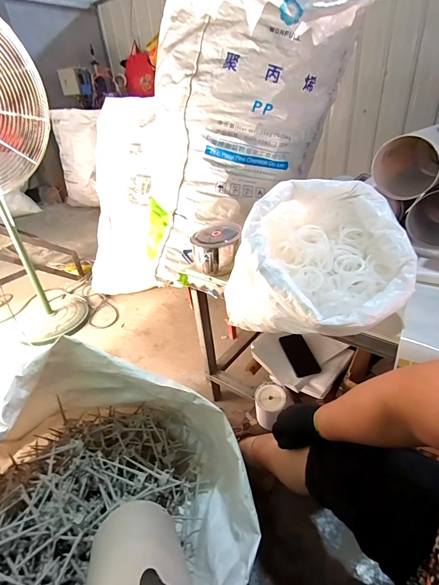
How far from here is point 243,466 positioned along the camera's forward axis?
0.686 m

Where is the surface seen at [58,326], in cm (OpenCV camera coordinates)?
(-87.7, 18.5, 174.0)

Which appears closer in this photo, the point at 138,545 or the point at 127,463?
the point at 138,545

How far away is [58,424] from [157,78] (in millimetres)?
1238

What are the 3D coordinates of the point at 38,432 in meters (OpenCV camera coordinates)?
(-0.560, 0.433, 0.987)

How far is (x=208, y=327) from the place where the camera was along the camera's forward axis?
111.5 cm

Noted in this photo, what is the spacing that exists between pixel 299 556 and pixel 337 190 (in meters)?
0.865

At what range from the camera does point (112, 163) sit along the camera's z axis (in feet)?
5.840

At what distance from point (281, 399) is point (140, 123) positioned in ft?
5.259

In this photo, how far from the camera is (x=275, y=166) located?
3.813 feet

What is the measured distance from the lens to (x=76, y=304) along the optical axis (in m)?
1.906

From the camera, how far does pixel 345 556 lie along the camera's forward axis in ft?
2.372

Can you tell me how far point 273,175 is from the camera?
117.6cm

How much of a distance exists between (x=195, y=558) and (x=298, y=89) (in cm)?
130.5

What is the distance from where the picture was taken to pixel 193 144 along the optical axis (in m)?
1.121

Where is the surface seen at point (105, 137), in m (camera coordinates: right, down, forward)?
(-0.661, -0.895, 1.848)

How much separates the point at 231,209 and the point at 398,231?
63.5cm

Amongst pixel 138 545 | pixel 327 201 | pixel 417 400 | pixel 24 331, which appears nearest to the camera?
pixel 417 400

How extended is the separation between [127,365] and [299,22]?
3.421 ft

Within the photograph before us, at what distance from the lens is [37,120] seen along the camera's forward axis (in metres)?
1.386

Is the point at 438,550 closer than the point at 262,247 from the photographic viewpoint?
Yes

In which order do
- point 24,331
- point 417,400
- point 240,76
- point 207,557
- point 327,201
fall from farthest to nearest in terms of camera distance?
point 24,331
point 240,76
point 327,201
point 207,557
point 417,400

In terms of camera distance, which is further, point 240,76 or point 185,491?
point 240,76
